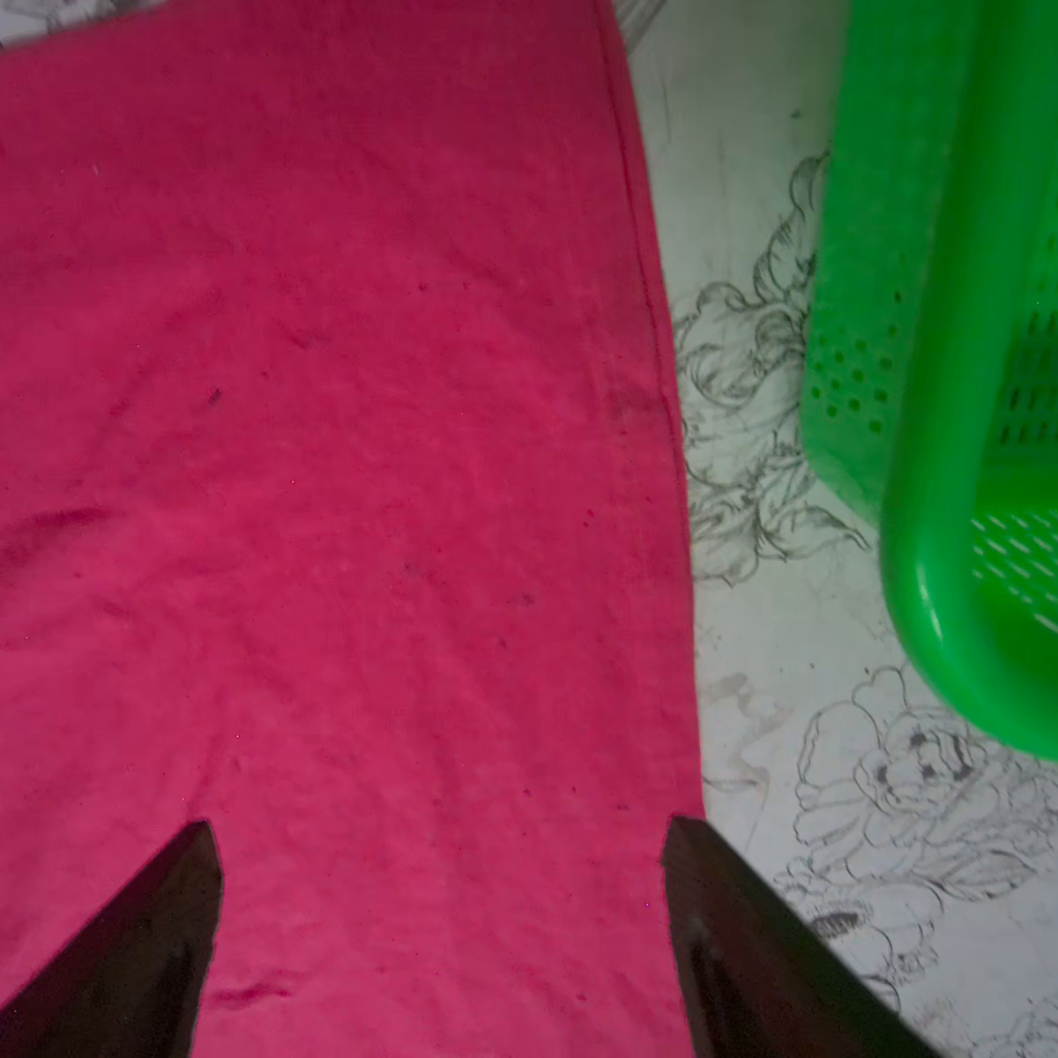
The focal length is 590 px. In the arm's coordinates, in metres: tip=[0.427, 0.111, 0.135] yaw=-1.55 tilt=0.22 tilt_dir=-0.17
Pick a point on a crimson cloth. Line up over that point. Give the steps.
Crimson cloth: at (152, 479)
Where the gripper would land: (437, 580)
Gap right in the picture ~ -0.096 m
Gap up in the picture ~ 0.035 m
Picture right, in the arm's axes = (cos(yaw), sin(yaw)) = (cos(-1.55), sin(-1.55)) = (0.021, -1.000)
Picture up, in the arm's axes = (-sin(yaw), cos(yaw)) = (1.000, 0.021)
Move = gap right * picture right + gap up * picture up = -0.096 * (0.021, -1.000) + 0.035 * (1.000, 0.021) = (0.033, 0.097) m
New position = tip + move = (0.427, 0.111) + (0.033, 0.097) = (0.460, 0.208) m
Distance to move = sqrt(0.033**2 + 0.097**2) = 0.102 m
Lined up before moving (within 0.02 m)? 0.102 >= 0.02, so no
